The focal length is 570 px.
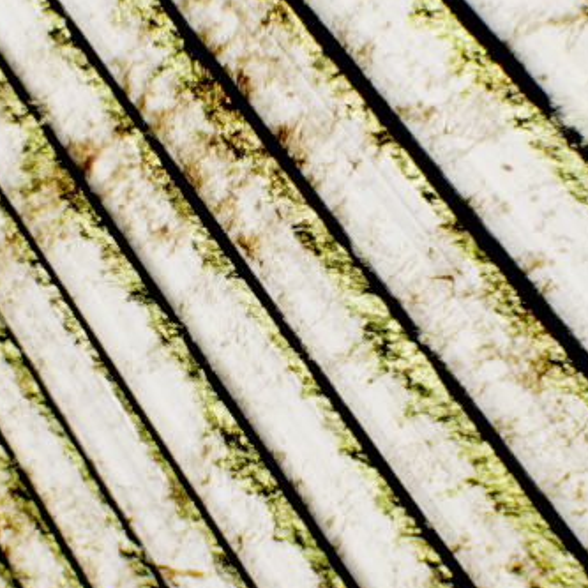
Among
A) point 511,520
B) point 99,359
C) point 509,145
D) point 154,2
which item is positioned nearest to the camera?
point 509,145

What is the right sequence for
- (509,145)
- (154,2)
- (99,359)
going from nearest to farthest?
1. (509,145)
2. (154,2)
3. (99,359)

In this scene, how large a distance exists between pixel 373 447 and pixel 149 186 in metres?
0.89

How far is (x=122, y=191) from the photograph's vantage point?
1.52m

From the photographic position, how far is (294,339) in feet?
4.71

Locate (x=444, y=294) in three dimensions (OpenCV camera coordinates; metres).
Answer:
(0.33, 0.00, 1.33)

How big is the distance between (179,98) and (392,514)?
1178 millimetres

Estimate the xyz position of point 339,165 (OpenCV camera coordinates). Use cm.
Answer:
(10, -31, 136)

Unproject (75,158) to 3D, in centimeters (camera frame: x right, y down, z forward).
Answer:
(-63, -39, 155)

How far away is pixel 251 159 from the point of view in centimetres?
141

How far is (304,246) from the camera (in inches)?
55.2

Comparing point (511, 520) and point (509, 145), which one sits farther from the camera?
point (511, 520)

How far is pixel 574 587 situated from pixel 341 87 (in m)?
1.23

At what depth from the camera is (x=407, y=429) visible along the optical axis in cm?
139

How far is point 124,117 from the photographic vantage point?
150cm

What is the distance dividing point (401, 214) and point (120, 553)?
1.26 meters

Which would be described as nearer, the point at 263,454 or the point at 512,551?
the point at 512,551

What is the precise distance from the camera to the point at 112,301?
157 cm

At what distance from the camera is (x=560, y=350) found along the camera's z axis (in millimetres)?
1282

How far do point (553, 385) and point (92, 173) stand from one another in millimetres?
1270

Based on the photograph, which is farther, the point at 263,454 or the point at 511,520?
the point at 263,454

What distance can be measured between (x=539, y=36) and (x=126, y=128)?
1.01 m

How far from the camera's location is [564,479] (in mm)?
1310
